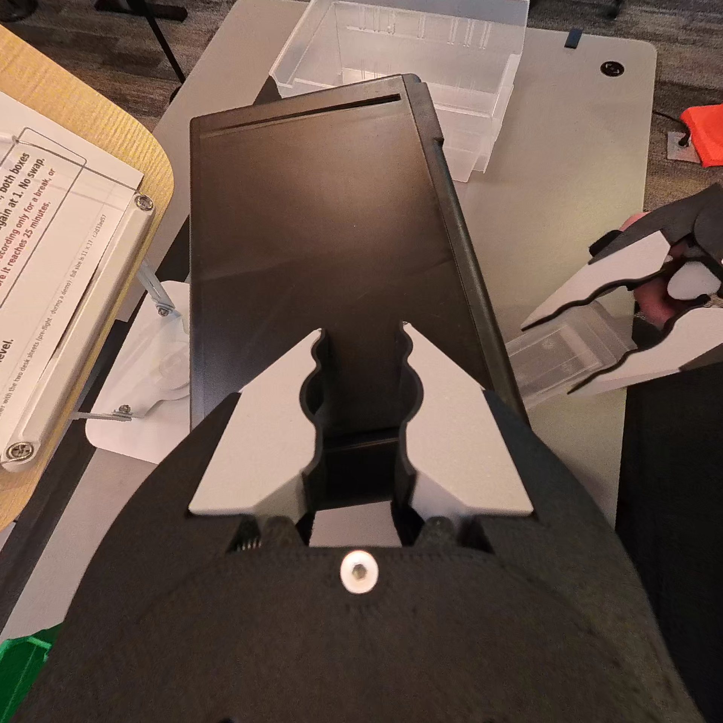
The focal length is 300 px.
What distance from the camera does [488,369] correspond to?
0.145m

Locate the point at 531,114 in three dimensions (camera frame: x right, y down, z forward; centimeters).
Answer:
(26.3, -38.2, 46.8)

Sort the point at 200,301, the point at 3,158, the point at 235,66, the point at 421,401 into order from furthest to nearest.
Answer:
the point at 235,66 → the point at 3,158 → the point at 200,301 → the point at 421,401

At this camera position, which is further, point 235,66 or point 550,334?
point 235,66

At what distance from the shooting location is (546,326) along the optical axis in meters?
0.270

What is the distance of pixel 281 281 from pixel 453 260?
93 millimetres

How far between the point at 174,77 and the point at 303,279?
218.9 cm

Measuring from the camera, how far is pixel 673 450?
327 millimetres

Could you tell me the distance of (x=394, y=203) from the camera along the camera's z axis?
17.5 cm

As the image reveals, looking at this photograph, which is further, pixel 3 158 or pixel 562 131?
pixel 562 131

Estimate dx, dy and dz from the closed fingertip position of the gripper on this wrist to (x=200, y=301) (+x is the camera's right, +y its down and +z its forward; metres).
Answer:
(-0.088, -0.017, 0.014)

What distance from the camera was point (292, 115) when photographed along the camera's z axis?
0.202 metres

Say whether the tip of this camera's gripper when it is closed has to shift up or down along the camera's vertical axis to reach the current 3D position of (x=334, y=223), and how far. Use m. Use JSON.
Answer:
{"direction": "up", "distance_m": 0.064}

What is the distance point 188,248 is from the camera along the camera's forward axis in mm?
437

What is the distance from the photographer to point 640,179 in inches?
16.66

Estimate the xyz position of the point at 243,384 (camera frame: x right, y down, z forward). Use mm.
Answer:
(-58, 11, 150)

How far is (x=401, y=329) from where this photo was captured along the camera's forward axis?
12.7cm

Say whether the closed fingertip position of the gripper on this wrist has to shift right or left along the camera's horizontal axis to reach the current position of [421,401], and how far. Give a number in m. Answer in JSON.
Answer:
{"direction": "right", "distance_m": 0.018}

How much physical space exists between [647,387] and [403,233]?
37.1 cm

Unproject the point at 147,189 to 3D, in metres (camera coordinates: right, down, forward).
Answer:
(-0.180, -0.144, 0.255)

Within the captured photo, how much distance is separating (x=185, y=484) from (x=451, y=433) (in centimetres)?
6.4

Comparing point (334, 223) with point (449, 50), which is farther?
point (449, 50)

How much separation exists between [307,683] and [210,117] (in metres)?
0.284

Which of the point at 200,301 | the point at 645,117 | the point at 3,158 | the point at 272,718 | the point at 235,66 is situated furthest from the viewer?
the point at 235,66

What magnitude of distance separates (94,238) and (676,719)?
1.094ft

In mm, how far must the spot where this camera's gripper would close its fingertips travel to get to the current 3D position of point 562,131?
541

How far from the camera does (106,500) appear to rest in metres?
0.346
